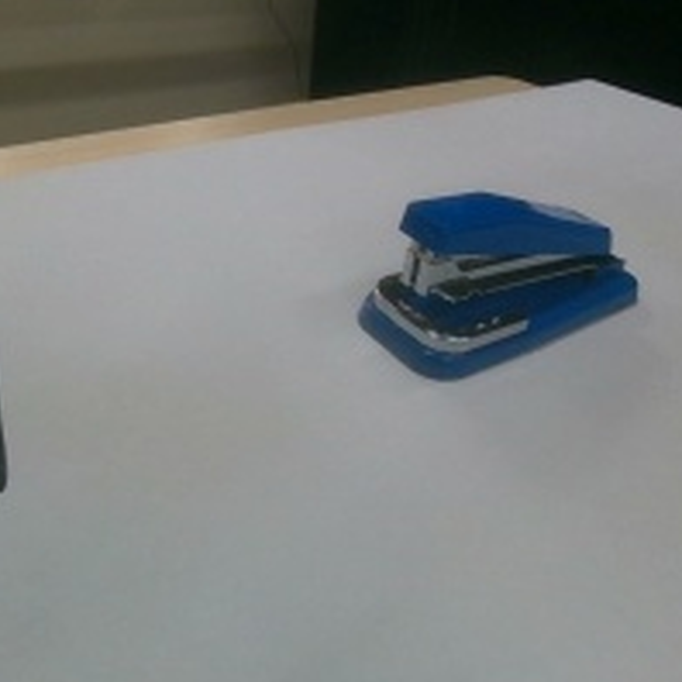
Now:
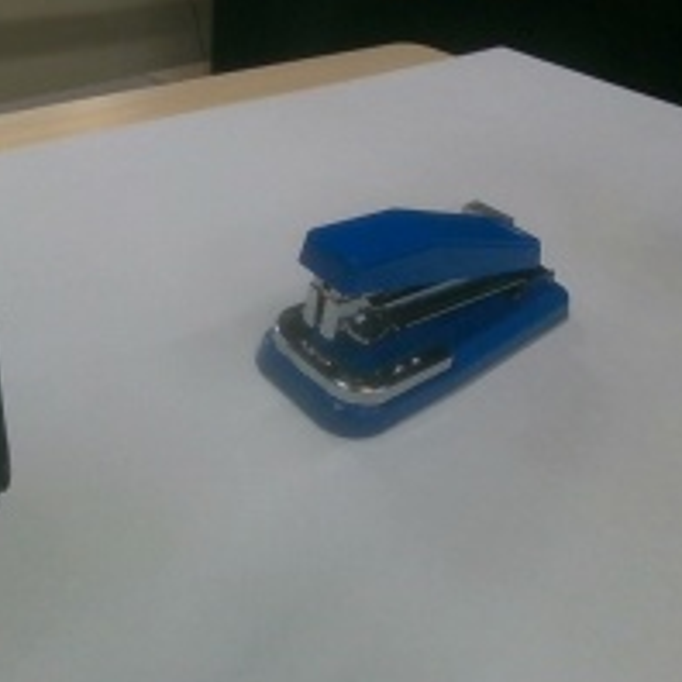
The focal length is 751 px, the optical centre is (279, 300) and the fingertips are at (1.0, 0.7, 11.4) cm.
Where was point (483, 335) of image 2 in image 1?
[558, 308]
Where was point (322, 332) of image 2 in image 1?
[416, 290]
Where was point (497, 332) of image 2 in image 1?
[571, 306]
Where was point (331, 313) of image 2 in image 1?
[425, 273]
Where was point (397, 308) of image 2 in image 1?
[482, 277]
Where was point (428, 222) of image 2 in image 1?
[511, 204]
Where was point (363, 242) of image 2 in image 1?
[455, 213]
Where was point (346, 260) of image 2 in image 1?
[439, 225]
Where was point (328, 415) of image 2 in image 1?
[418, 359]
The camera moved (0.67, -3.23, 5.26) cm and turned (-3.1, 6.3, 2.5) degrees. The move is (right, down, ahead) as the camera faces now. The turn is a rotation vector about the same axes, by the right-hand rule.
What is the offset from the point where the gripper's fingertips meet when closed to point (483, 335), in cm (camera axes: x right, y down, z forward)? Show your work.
Same point in image 1: (558, 308)
Lens distortion: small
Corrected for the turn = (558, 308) rotated by (3.1, -6.3, -2.5) degrees = (467, 258)
Shift in y = 258 - 335 = -77 px
Pixels from centre = 258 - 300 = -42 px
Depth = (focal length * move down - pixels from centre * move ahead) / shift = (751 * (-3.23) - (-42) * 5.26) / (-77) = (-2425.73 - (-220.92)) / (-77) = -2204.81 / (-77) = 28.6 cm
Right of the camera = (x - centre x) * depth / focal length = (483 - 279) * 28.6 / 751 = 7.8 cm
Down from the camera = (y - centre y) * depth / focal length = (335 - 300) * 28.6 / 751 = 1.3 cm
Offset = (right, down, depth) - fingertips = (7.8, 1.3, 28.6) - (1.0, 0.7, 11.4) = (6.8, 0.6, 17.2) cm
Between the fingers? no
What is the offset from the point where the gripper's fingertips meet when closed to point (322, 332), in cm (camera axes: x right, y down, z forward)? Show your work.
Same point in image 1: (416, 290)
Lens distortion: small
Corrected for the turn = (416, 290) rotated by (3.1, -6.3, -2.5) degrees = (331, 246)
Shift in y = 246 - 332 = -86 px
Pixels from centre = 246 - 300 = -54 px
Depth = (focal length * move down - pixels from centre * move ahead) / shift = (751 * (-3.23) - (-54) * 5.26) / (-86) = (-2425.73 - (-284.04)) / (-86) = -2141.69 / (-86) = 24.9 cm
Right of the camera = (x - centre x) * depth / focal length = (322 - 279) * 24.9 / 751 = 1.4 cm
Down from the camera = (y - centre y) * depth / focal length = (332 - 300) * 24.9 / 751 = 1.1 cm
Offset = (right, down, depth) - fingertips = (1.4, 1.1, 24.9) - (1.0, 0.7, 11.4) = (0.4, 0.4, 13.5) cm
Between the fingers? no
